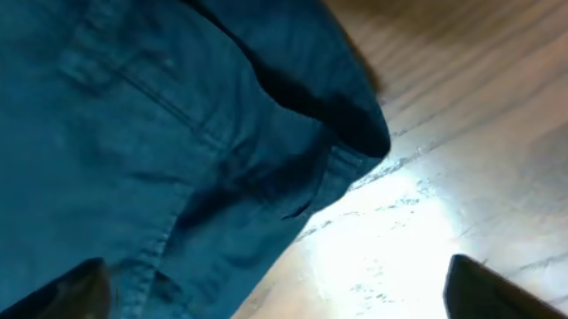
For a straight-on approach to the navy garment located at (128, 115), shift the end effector 7 centimetres to the left and 0 centimetres up.
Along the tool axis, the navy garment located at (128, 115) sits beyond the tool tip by 10 centimetres.
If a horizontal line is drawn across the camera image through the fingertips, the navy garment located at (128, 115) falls above it.
